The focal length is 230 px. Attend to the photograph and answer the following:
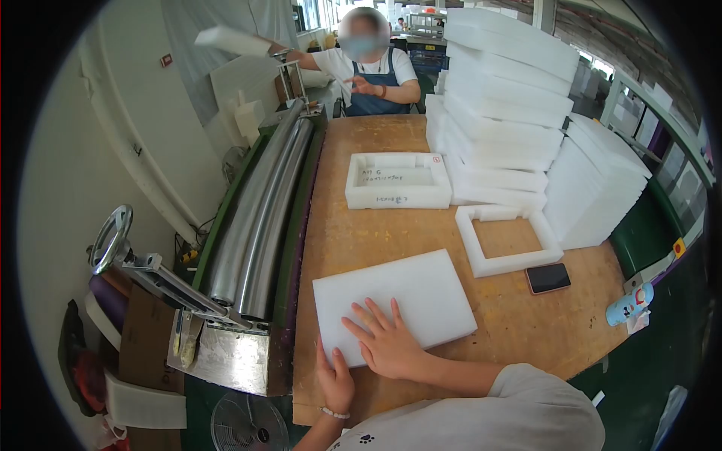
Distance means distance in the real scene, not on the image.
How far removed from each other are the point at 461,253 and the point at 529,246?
0.23 m

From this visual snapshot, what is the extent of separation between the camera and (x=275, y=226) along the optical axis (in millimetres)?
567

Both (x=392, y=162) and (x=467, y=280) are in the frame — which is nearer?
(x=467, y=280)

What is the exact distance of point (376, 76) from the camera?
89.6 centimetres

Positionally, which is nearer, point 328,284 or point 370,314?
point 370,314

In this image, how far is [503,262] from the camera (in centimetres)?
50.2

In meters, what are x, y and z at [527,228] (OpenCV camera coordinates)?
(0.495, -0.035, 0.597)

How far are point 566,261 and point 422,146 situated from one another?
26.45 inches

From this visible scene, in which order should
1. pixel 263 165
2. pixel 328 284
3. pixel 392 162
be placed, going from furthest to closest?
pixel 392 162
pixel 263 165
pixel 328 284

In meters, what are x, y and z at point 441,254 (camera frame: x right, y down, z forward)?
(0.160, 0.032, 0.497)

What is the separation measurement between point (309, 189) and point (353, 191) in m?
0.16

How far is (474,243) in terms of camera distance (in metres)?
0.54

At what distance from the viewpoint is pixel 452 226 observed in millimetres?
620

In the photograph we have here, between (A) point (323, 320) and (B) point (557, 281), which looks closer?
(A) point (323, 320)

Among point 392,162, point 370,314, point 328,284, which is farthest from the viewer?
point 392,162

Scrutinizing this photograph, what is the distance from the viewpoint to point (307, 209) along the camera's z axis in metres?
0.67

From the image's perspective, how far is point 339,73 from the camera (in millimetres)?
893

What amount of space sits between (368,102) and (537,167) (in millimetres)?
823

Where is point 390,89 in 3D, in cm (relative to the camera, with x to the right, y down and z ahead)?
(10.0, -71.5, 92.5)

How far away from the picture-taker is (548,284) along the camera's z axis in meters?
0.76

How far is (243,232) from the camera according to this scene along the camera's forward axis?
0.41m

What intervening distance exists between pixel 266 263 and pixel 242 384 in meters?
0.28

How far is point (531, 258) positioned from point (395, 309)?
409 mm
